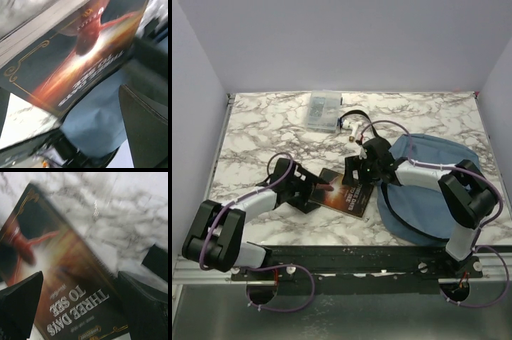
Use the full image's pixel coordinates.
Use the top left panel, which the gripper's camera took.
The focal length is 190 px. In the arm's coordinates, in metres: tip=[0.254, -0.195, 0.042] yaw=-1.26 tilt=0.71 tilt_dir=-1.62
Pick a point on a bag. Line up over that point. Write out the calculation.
Bag: pixel (103, 113)
Where the gripper would land: (49, 70)
Offset right in the image ≈ 0.061 m
Offset up in the image ≈ -0.193 m
Image right, in the arm's axes = (cos(yaw), sin(yaw)) = (cos(-1.26), sin(-1.26)) = (0.306, -0.952)
Image up, in the arm's axes = (-sin(yaw), cos(yaw)) = (0.952, 0.306)
Move = offset right · image right + offset up · image up = 0.061 · (0.306, -0.952) + (-0.193) · (0.952, 0.306) = (-0.165, -0.117) m
New position = tip + move = (0.254, -0.195) + (-0.165, -0.117) = (0.089, -0.312) m
Distance to move = √((-0.165)² + (-0.117)²) = 0.202 m
Lined up already (within 0.02 m)? 0.202 ≥ 0.02, so no
